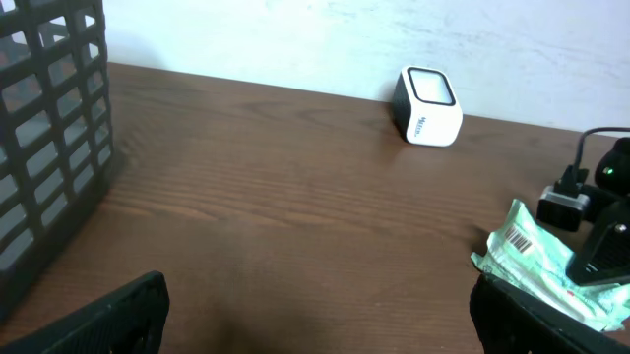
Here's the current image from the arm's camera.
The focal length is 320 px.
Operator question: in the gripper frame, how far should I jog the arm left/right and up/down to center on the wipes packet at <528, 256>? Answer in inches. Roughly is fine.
right by 8 in / down by 5 in

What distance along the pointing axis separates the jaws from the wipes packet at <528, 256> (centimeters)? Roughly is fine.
16 cm

